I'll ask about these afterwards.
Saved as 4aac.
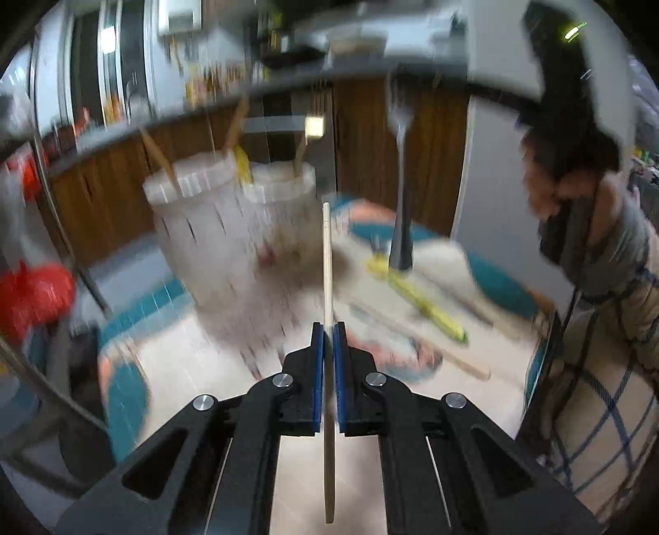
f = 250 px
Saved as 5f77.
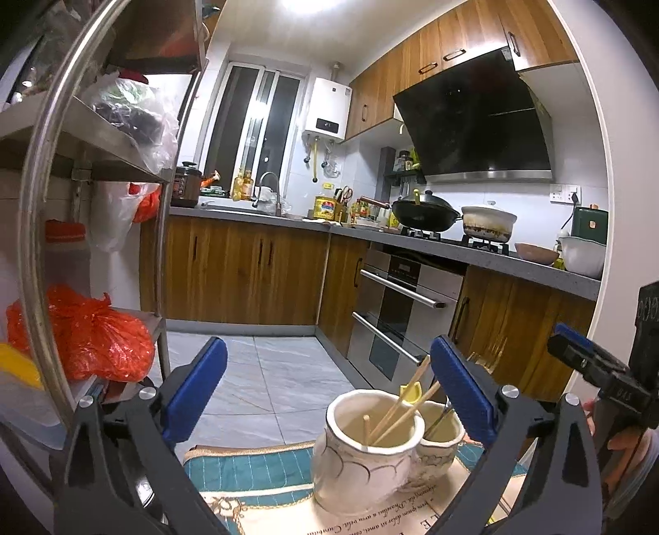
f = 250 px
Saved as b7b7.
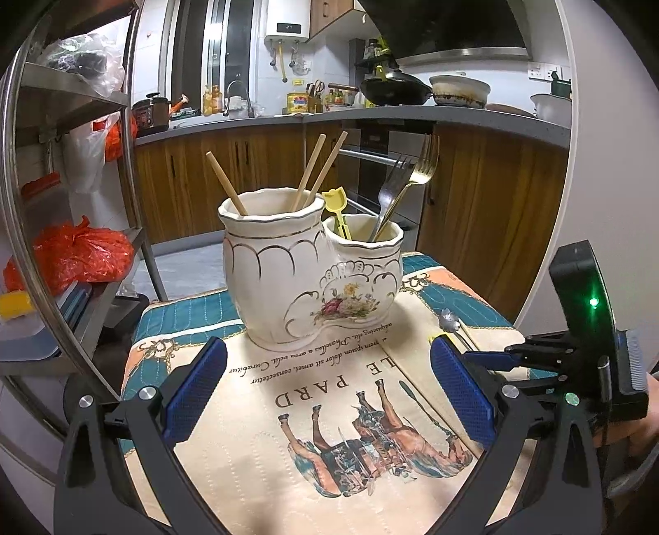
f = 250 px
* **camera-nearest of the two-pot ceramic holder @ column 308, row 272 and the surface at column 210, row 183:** the two-pot ceramic holder @ column 308, row 272
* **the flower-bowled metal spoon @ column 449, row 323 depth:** 25.4 centimeters
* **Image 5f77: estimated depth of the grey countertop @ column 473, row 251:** 62.0 centimeters
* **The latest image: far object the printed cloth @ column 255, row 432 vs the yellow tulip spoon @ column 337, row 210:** the yellow tulip spoon
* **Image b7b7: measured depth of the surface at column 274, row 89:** 163.9 centimeters
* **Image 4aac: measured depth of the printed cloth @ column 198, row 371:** 18.1 centimeters
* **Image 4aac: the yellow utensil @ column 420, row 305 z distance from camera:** 22.6 centimeters
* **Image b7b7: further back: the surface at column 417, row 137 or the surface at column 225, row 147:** the surface at column 225, row 147
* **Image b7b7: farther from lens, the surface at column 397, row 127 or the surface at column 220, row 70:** the surface at column 220, row 70
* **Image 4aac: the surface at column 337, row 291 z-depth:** 25.3 centimeters
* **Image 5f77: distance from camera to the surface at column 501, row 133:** 83.6 centimeters
